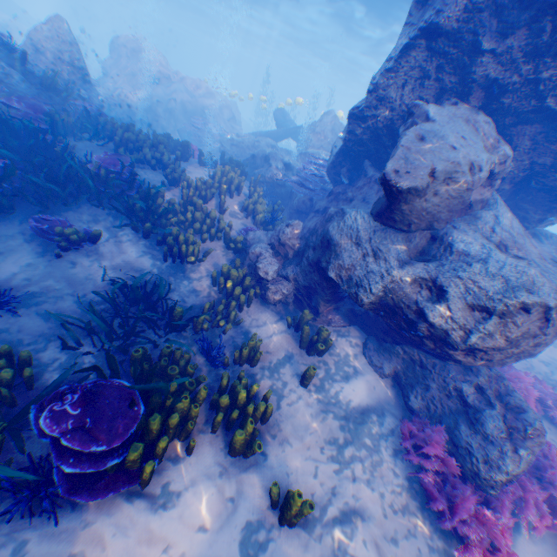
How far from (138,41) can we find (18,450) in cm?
2753

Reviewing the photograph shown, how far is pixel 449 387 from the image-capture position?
17.7ft

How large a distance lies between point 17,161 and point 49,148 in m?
0.81

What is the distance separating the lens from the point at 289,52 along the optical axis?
4647 centimetres

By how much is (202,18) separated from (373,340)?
60209mm

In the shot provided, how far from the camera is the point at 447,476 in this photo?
460 centimetres

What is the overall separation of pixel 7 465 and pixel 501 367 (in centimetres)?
966

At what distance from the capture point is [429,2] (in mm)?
5574

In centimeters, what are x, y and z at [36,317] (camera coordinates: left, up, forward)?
(425, -68, 490)

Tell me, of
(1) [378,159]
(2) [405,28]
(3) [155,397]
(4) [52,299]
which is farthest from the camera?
(1) [378,159]

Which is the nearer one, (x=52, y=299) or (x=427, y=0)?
(x=52, y=299)

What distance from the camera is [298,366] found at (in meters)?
5.90

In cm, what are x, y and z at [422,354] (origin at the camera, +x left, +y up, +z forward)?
(-302, -160, 584)

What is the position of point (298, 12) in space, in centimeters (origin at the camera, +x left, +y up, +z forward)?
(-192, 2612, 2736)

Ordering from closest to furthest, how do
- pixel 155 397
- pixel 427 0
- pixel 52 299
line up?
1. pixel 155 397
2. pixel 52 299
3. pixel 427 0

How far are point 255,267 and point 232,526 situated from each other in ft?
14.3

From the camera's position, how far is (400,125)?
22.0 feet

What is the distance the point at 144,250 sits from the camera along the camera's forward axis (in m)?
6.81

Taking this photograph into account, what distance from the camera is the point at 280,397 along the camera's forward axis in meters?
5.23

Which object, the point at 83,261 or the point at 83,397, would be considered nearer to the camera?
the point at 83,397

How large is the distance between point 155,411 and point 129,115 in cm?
1989

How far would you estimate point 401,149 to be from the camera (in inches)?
184

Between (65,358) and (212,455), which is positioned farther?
(65,358)
